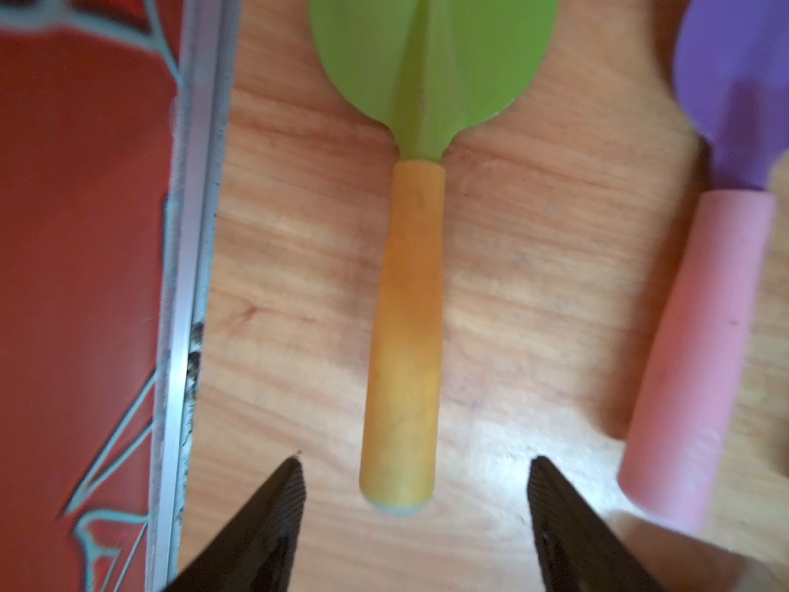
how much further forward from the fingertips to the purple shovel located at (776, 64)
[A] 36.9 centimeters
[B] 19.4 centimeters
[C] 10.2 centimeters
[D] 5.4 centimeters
[D]
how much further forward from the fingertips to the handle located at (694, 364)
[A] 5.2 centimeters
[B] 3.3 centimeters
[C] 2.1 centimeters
[C]
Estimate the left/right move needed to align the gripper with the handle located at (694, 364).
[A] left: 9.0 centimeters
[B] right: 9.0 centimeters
[B]
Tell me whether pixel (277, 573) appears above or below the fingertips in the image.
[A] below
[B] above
[A]
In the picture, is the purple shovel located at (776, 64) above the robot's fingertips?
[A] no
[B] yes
[B]
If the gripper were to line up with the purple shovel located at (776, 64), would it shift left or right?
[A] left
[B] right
[B]
